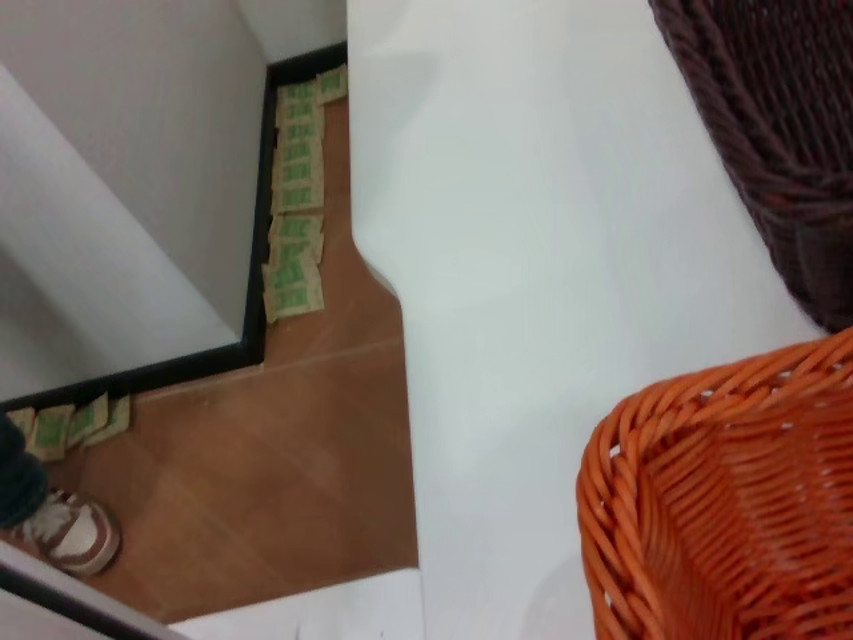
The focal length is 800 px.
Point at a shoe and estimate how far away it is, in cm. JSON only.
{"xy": [72, 530], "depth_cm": 114.6}
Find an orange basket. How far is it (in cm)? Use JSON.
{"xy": [715, 479], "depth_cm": 25.6}
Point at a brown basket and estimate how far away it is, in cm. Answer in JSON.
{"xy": [765, 66], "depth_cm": 39.8}
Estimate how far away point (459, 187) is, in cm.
41.8
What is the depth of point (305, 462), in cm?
121.6
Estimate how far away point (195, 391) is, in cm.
136.1
